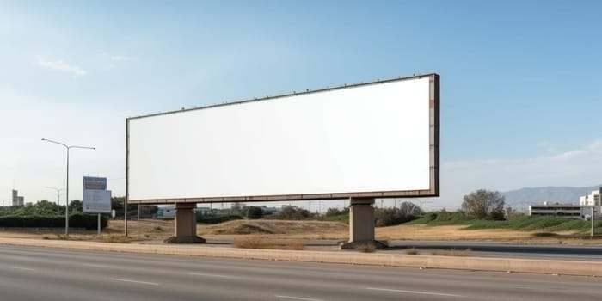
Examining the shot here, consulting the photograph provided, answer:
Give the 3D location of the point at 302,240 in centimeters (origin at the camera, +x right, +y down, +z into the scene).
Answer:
(11, 771, 6053)

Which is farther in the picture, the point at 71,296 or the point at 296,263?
the point at 296,263

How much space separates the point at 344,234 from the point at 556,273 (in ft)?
195

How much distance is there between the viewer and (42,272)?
22.2 m

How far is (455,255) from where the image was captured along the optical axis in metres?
28.4

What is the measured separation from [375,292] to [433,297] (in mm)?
1476

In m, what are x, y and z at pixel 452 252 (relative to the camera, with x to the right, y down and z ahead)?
(6.37, 4.27, 29.59)

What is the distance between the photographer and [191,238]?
54.3m

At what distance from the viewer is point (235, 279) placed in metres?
19.5

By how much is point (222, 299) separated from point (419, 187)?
26406 mm

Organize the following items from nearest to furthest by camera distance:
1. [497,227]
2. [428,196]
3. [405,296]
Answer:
1. [405,296]
2. [428,196]
3. [497,227]

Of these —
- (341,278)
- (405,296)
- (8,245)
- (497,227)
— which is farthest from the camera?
(497,227)

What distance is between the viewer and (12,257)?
31750mm

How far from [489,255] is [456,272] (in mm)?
9102

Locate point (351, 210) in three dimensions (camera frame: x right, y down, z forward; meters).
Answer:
(3.08, 3.66, 43.22)

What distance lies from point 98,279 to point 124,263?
8361 mm

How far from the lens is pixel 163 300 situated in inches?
550

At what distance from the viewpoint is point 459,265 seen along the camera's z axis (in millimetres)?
23484

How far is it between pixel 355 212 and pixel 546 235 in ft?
75.3

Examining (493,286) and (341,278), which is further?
(341,278)

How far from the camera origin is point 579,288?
1639 centimetres

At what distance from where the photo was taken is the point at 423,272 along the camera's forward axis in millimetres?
22922

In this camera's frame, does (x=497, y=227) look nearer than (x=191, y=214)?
No
